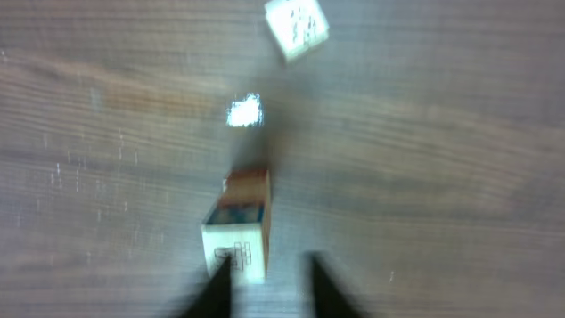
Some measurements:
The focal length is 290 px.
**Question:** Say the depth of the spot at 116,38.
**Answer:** about 8.1 in

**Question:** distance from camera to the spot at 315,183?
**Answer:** about 9.0 in

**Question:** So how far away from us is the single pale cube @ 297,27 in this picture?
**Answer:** about 6.8 in

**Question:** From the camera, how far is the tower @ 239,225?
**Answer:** about 5.4 in

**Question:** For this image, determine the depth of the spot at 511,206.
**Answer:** about 9.1 in

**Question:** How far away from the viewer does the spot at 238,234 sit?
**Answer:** about 5.4 in

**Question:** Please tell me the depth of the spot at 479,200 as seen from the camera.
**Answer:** about 9.0 in

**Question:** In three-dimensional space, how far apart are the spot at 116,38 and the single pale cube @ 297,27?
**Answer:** about 5.2 in

